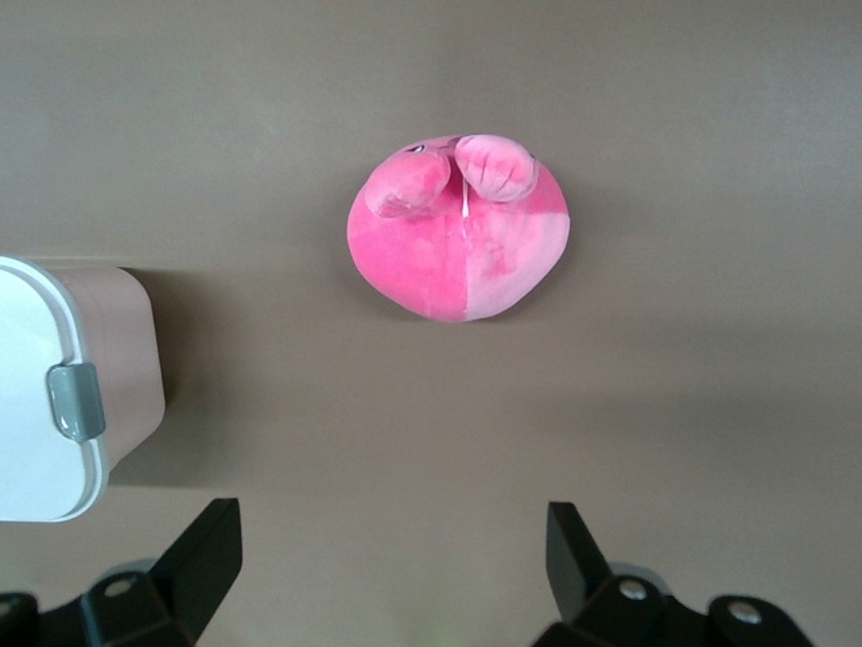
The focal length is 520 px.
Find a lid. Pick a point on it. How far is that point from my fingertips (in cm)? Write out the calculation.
Where the fingertips would meet: pixel (400, 515), depth ≈ 16.4 cm
Lid: pixel (51, 418), depth ≈ 42.6 cm
Forward = object depth − fingertip depth = 42.6 − 16.4 = 26.2 cm
Right of the fingertips ≈ -30.5 cm
Down from the fingertips ≈ 1.7 cm
Straight-line distance = √(forward² + right² + down²) = √(26.2² + (-30.5)² + 1.7²) = 40.2 cm
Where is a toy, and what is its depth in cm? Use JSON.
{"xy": [459, 221], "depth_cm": 37.7}
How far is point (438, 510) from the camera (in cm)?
58.7
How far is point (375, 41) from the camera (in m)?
0.48
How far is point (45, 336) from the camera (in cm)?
41.1
